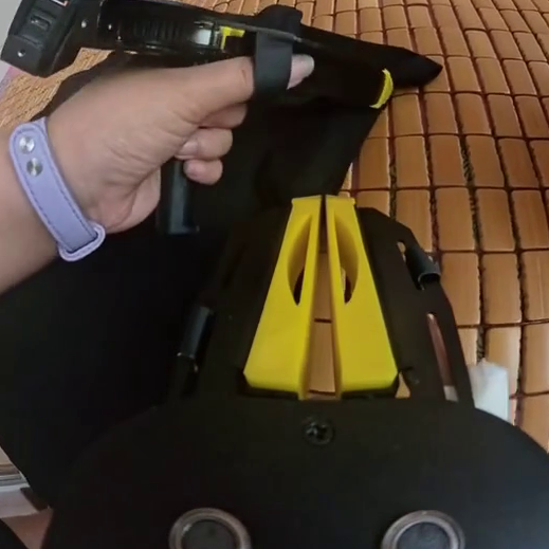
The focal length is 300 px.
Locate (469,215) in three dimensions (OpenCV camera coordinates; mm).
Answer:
(107, -28, 138)

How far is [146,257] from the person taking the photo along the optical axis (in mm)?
211

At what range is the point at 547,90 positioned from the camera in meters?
0.12

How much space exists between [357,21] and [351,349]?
275 millimetres

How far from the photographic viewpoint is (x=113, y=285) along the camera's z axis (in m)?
0.22

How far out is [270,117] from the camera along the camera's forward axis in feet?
0.63

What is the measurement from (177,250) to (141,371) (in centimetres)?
8.8

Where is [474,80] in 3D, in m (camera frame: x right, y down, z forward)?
(0.141, -0.130, 0.145)

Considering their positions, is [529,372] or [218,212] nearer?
[529,372]

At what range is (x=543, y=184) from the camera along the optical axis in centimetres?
12.3

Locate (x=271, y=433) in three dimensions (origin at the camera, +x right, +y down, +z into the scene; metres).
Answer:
(-0.001, 0.030, 0.053)

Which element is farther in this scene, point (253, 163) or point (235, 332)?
point (253, 163)

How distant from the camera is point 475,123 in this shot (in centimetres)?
14.3

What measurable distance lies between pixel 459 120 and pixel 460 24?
0.11 meters

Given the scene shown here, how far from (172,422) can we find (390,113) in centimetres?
20.0

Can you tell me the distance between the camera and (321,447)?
0.05m

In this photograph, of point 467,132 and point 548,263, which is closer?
point 548,263

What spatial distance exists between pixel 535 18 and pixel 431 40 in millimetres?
122

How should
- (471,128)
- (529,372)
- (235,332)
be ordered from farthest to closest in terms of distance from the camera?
(471,128) → (529,372) → (235,332)

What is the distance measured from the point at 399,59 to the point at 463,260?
14.8cm

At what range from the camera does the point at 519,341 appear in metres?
0.12

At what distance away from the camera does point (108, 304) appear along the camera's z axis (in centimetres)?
21.7

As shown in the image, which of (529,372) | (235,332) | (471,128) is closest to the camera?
(235,332)
